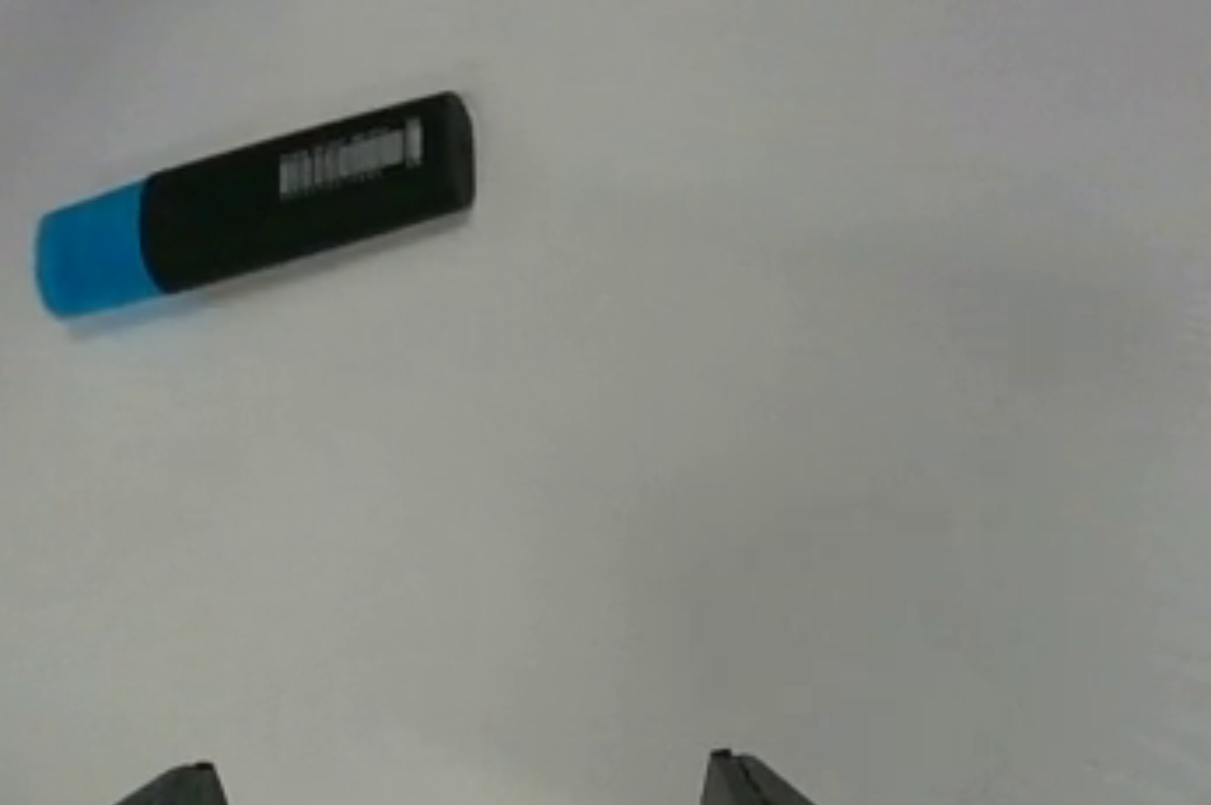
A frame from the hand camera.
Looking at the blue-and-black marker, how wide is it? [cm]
2.6
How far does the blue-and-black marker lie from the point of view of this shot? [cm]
27.9
